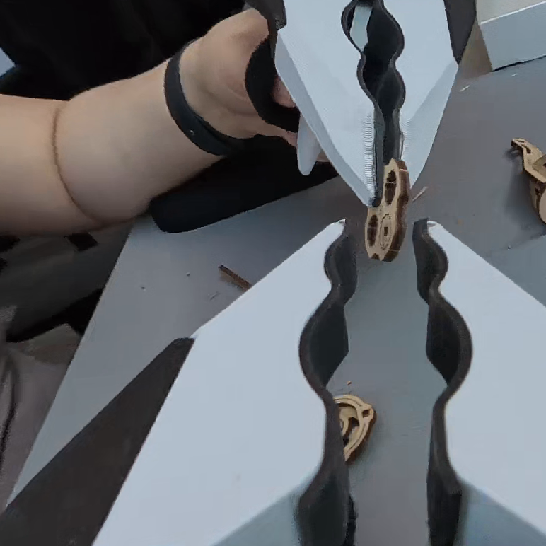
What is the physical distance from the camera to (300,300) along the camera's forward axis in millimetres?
105

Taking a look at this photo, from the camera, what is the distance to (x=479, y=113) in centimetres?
33.1

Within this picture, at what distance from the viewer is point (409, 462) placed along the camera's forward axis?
19.7 cm

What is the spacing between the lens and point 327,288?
10.7 centimetres

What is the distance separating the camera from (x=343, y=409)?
0.222 m

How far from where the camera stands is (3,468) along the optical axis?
385 mm

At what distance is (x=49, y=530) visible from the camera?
0.073 meters

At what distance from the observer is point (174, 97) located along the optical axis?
347 mm

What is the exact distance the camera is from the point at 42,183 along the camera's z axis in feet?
1.484
